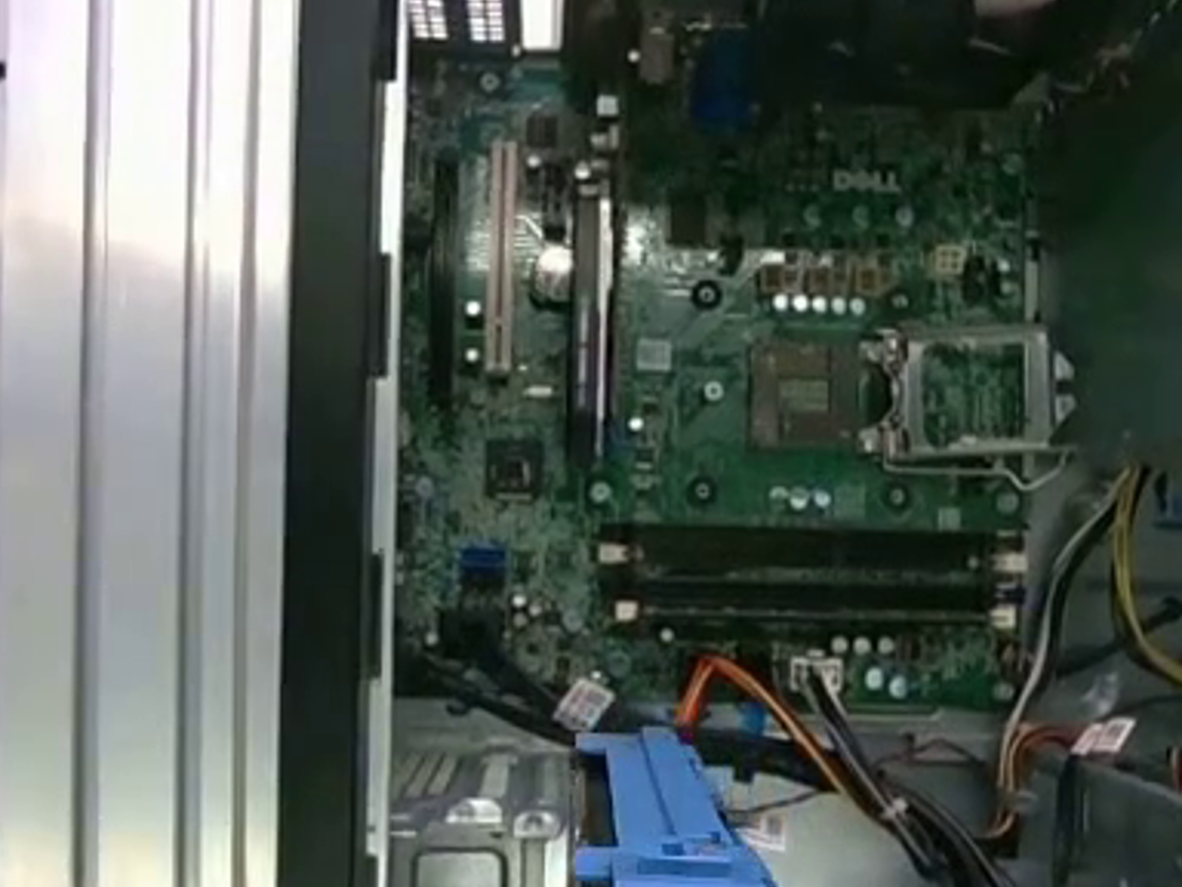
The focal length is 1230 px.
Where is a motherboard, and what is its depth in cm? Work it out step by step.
Location: (727, 364)
Edge pixels: (717, 651), (736, 124)
Apparent size = √((736 − 717)² + (651 − 124)²) = 527 px
Actual size ≈ 20.3 cm
Distance = focal length × actual size ÷ apparent size = 1230 × 20.3 ÷ 527 = 47.4 cm
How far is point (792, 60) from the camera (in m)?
0.390
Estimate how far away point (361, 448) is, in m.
0.305
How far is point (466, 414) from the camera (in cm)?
46.3
